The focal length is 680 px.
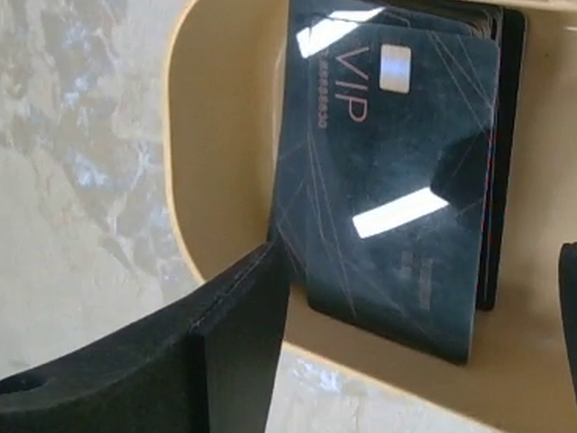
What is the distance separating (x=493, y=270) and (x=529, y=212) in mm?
19

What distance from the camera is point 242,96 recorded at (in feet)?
0.680

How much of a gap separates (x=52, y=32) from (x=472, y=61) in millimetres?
201

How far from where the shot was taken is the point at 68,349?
363 millimetres

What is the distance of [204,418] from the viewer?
0.327 feet

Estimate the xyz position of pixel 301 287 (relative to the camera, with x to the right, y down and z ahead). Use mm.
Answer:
(5, 21, 210)

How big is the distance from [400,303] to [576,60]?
79 millimetres

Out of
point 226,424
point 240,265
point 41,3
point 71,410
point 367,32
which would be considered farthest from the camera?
point 41,3

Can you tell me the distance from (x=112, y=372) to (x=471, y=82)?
104mm

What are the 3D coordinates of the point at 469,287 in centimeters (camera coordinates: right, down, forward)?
(4.6, 1.8, 16.8)

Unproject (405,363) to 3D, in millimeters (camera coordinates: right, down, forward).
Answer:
(31, 39, 181)

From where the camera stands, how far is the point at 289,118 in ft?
0.630

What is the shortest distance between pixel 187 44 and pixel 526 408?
12.8 centimetres

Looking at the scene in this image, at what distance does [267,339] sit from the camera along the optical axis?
13.4cm

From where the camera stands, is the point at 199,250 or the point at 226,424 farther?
the point at 199,250

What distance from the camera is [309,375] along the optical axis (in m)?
0.258

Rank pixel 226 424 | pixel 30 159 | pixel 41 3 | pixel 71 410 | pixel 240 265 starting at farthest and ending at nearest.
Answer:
pixel 30 159
pixel 41 3
pixel 240 265
pixel 226 424
pixel 71 410

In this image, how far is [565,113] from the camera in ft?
0.532

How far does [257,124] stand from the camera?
0.702 feet

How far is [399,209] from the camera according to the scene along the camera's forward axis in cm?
17.5

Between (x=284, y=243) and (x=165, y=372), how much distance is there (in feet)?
0.398

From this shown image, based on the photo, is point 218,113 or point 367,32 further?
point 218,113

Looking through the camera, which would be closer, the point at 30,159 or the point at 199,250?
the point at 199,250
